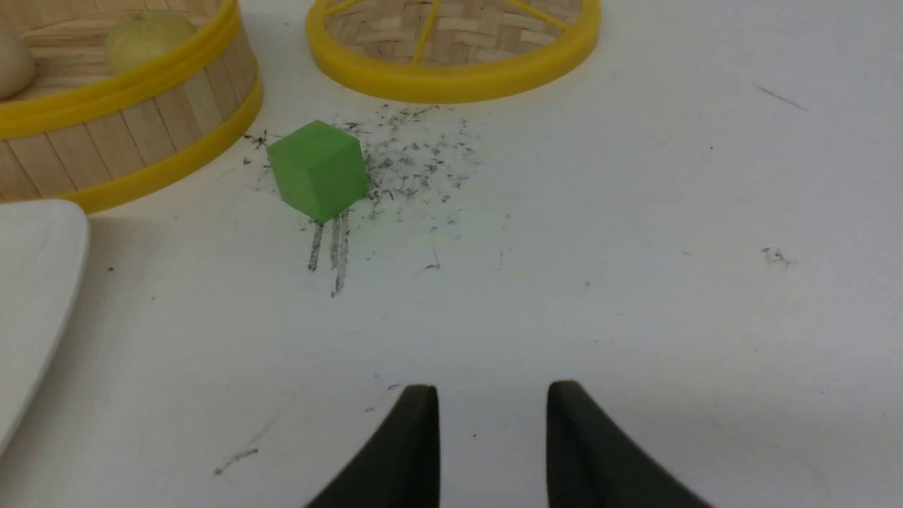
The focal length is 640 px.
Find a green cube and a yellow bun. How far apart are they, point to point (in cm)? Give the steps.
Green cube: pixel (319, 177), depth ≈ 31.4 cm
Yellow bun: pixel (146, 39), depth ≈ 37.7 cm
Offset across the image ≈ 14.6 cm
Depth offset = 37.7 - 31.4 = 6.3 cm
Straight-line distance = sqrt(offset across the image^2 + depth offset^2) = sqrt(14.6^2 + 6.3^2) = 15.9 cm
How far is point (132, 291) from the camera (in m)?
0.299
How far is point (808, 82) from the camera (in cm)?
41.0
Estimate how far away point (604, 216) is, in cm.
32.2
